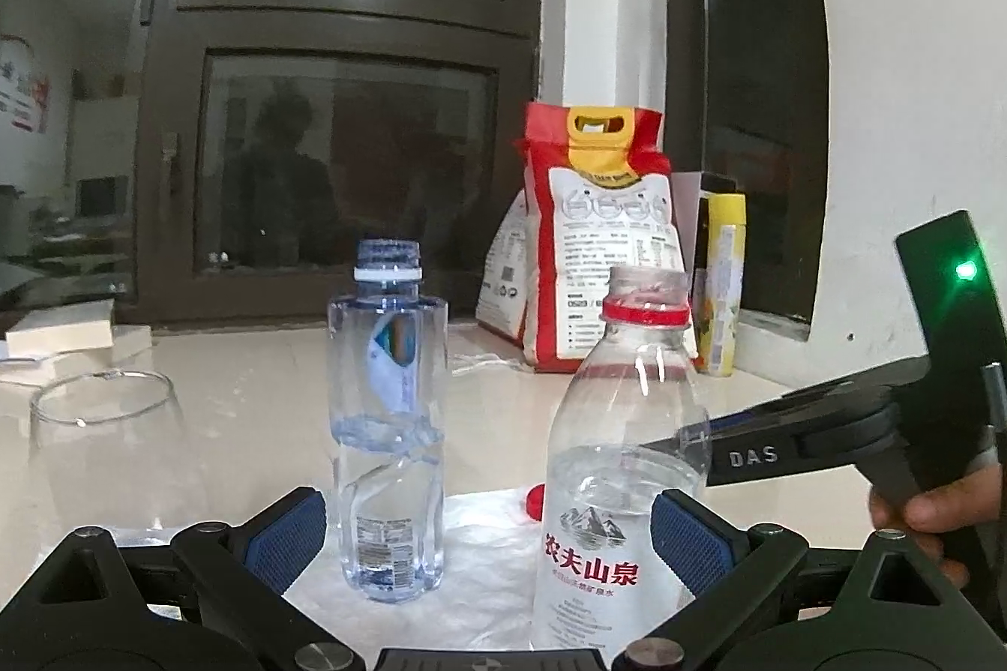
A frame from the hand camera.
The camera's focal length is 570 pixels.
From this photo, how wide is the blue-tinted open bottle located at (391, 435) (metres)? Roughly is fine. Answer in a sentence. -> Width-wise, the blue-tinted open bottle located at (391, 435) comes in at 0.05 m.
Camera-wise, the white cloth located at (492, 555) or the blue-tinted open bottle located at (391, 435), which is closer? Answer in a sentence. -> Of the white cloth located at (492, 555) and the blue-tinted open bottle located at (391, 435), nearest the camera position is the blue-tinted open bottle.
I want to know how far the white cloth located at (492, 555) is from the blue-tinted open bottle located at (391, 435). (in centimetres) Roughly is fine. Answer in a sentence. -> The 3D distance between the white cloth located at (492, 555) and the blue-tinted open bottle located at (391, 435) comes to 11 cm.
